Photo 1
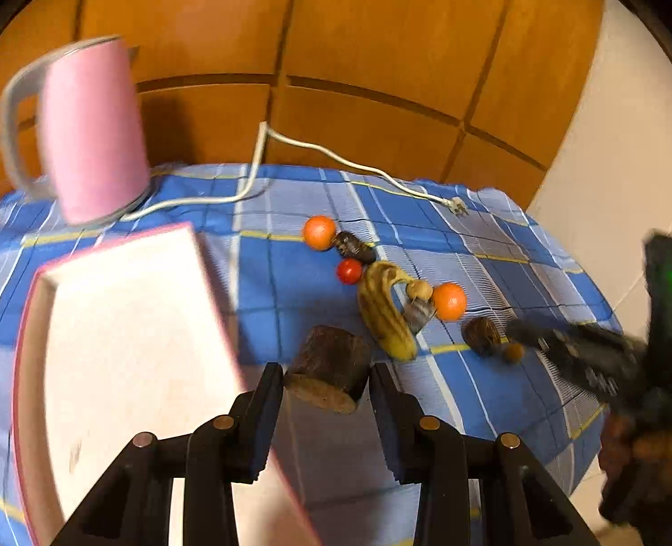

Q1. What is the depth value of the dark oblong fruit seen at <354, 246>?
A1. Close to 28.9cm.

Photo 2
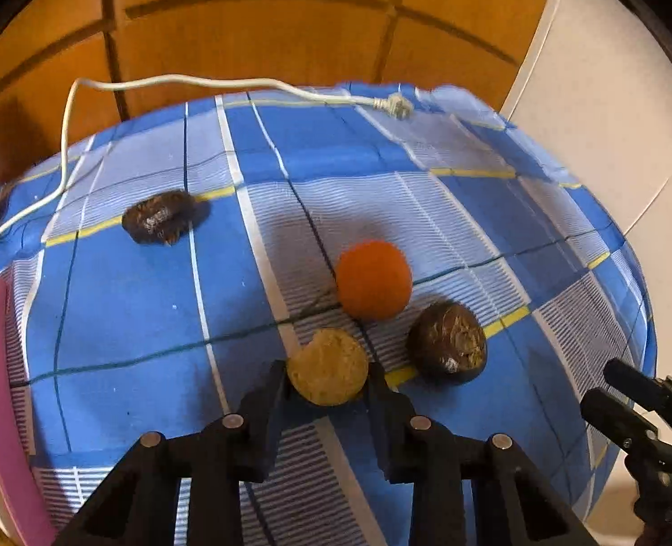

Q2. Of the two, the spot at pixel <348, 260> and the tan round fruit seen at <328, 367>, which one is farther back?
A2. the spot at pixel <348, 260>

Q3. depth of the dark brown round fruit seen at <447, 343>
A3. The depth is 12.1cm.

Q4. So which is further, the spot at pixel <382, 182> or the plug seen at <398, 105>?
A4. Looks like the plug seen at <398, 105>.

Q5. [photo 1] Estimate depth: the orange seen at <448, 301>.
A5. About 26.6cm from the camera.

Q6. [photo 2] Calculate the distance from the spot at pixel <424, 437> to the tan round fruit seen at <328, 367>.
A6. That's roughly 4.8cm.

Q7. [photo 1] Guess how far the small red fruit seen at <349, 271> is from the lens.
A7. Approximately 27.3cm.

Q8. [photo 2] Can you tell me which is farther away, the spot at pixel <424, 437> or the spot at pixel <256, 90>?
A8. The spot at pixel <256, 90>, I'd say.

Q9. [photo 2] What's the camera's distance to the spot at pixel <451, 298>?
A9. Close to 16.4cm.

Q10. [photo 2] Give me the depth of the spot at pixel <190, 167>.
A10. Close to 19.5cm.

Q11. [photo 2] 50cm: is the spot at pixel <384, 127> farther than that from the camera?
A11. No.

